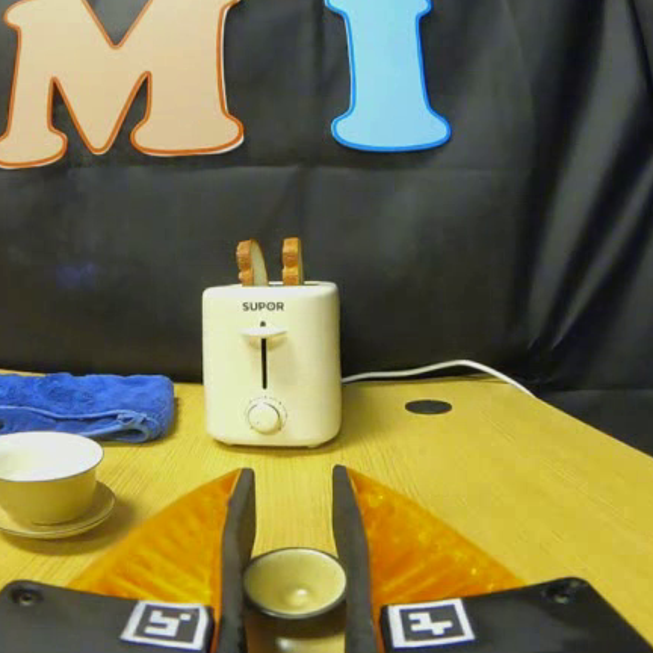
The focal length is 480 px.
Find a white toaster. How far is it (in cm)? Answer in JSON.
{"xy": [274, 386], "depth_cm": 42.3}
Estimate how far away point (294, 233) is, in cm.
65.5
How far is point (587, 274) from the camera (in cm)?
61.9
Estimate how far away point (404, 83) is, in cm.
63.7
